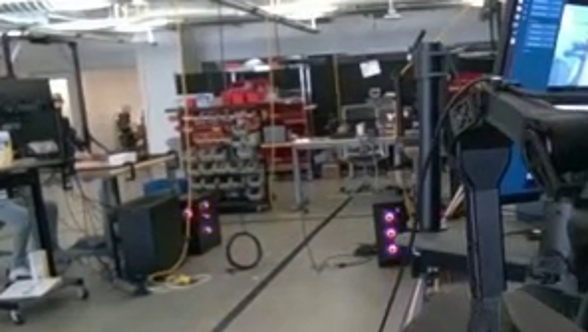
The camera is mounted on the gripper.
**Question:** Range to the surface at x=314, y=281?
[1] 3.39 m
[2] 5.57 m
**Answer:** [1] 3.39 m

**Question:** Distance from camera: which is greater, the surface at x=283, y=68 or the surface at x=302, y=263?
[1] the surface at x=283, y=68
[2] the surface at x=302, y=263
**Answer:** [1] the surface at x=283, y=68

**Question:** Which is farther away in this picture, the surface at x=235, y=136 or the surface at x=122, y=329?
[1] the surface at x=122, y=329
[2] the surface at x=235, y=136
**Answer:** [2] the surface at x=235, y=136

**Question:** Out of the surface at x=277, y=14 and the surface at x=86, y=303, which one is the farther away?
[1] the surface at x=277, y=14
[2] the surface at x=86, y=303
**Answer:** [1] the surface at x=277, y=14

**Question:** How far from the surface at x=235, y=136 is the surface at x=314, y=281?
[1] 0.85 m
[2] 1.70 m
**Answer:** [2] 1.70 m

